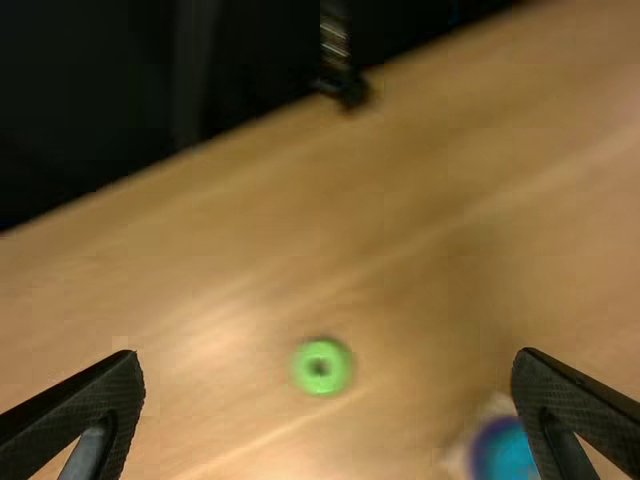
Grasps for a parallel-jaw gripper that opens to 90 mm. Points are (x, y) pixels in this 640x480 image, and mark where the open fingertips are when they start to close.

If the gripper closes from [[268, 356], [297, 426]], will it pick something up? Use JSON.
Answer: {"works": false, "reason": "misses"}

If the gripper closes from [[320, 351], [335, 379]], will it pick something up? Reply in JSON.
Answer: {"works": false, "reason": "too_narrow"}

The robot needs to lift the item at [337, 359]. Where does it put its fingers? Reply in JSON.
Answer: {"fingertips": [[288, 368], [359, 368]]}

